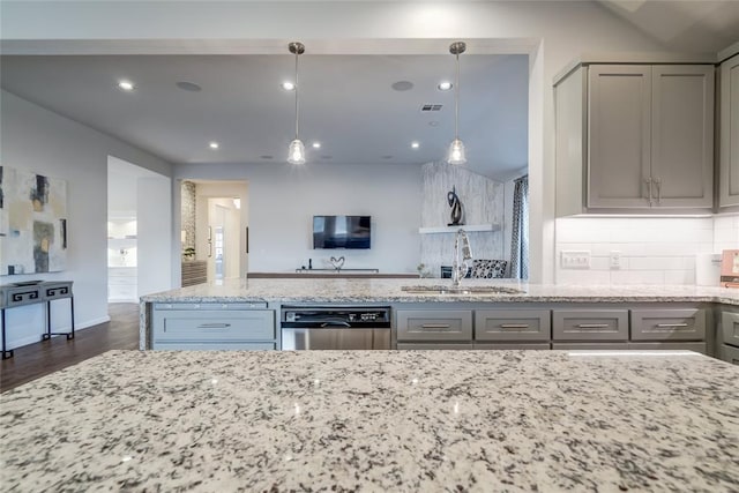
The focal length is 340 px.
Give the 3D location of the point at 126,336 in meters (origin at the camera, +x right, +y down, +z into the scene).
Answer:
(-3.23, 1.20, 4.52)

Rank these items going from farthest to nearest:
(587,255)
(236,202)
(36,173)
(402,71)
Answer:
(236,202) → (36,173) → (402,71) → (587,255)

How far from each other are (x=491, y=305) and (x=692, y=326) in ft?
3.65

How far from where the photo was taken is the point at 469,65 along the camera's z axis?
9.84 feet

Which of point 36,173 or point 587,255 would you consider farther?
point 36,173

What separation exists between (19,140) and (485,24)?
5.06 metres

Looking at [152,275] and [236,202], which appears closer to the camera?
[152,275]

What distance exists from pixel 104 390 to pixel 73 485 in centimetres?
33

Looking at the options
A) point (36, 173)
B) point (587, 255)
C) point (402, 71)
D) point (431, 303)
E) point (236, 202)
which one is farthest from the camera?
point (236, 202)

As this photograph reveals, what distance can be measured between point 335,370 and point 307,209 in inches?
251

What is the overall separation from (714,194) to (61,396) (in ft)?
10.3

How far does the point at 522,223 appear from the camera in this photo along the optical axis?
195 inches

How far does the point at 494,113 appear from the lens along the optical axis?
3.88 meters

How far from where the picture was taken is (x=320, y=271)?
22.0ft

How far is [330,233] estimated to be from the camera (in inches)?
267

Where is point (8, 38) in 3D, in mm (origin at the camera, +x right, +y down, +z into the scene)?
(-2451, -1412, 2311)

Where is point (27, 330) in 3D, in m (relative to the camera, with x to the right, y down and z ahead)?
(-3.97, 0.98, 3.94)

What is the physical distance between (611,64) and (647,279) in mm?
1433

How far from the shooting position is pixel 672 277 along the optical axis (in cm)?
232

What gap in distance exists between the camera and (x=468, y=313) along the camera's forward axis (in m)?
1.89

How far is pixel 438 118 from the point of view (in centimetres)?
434

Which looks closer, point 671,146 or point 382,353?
point 382,353

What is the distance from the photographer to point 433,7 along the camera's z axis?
91.7 inches
